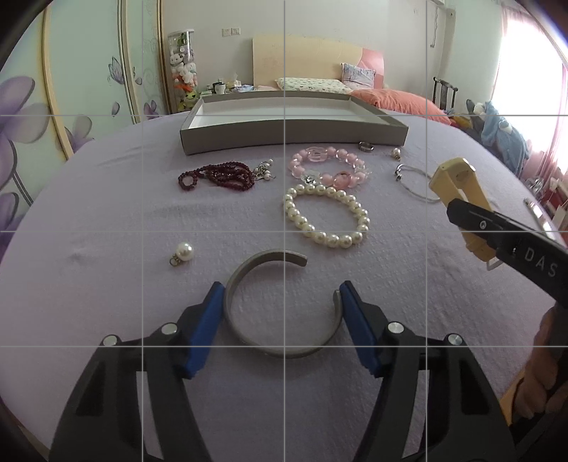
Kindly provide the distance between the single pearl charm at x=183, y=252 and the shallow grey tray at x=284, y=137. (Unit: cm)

19.2 centimetres

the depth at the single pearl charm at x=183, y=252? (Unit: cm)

13.6 centimetres

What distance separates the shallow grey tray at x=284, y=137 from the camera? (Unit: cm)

25.6 centimetres

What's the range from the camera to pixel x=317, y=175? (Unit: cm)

20.8 centimetres

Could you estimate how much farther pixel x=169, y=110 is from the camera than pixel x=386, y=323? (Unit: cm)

170.3 centimetres

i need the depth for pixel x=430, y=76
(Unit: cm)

197.2 centimetres

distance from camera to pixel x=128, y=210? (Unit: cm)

17.6 centimetres

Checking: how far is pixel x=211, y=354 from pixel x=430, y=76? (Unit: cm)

364.5 centimetres

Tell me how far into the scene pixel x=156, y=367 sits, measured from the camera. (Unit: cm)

5.0 centimetres

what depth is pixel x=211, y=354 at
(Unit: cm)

10.1 centimetres

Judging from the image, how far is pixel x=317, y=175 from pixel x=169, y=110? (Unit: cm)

231.7 centimetres

